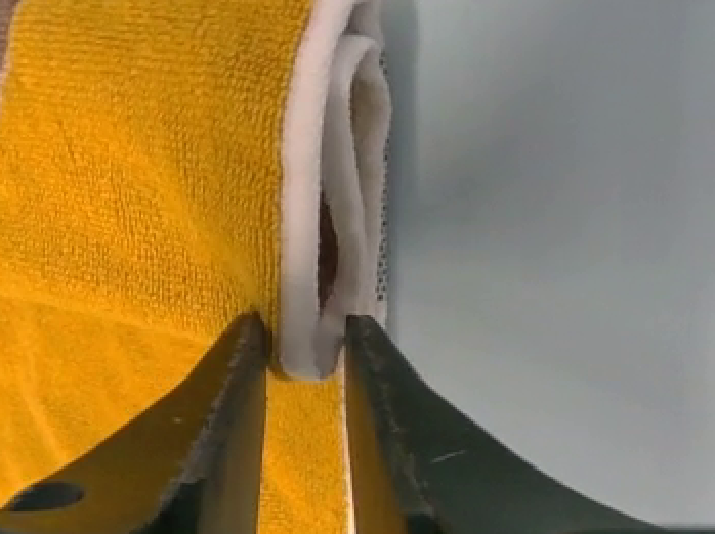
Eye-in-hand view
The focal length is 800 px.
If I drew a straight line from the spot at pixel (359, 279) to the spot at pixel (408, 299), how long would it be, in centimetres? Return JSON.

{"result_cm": 1.5}

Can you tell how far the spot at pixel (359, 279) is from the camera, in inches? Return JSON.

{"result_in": 6.3}

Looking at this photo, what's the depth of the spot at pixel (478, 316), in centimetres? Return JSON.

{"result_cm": 16.4}

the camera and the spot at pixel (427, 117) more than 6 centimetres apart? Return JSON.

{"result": true}

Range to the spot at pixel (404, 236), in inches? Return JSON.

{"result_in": 6.6}

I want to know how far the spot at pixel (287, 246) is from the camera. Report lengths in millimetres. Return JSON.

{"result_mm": 146}

